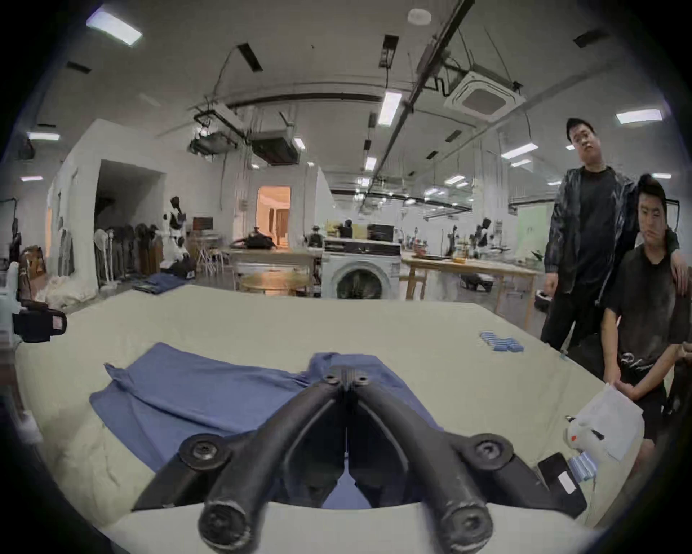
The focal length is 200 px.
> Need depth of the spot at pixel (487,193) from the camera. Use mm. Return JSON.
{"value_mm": 5132}
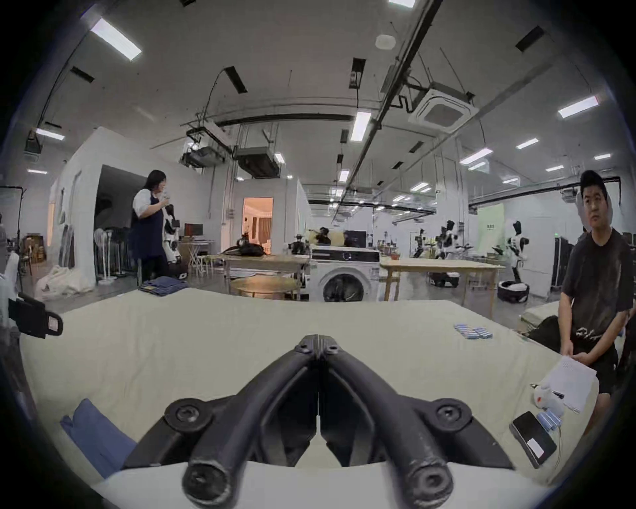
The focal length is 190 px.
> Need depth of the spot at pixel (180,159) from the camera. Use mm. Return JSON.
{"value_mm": 4436}
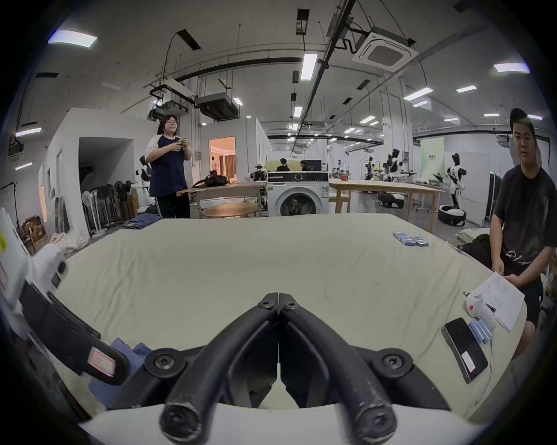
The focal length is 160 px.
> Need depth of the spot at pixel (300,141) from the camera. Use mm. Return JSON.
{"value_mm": 7548}
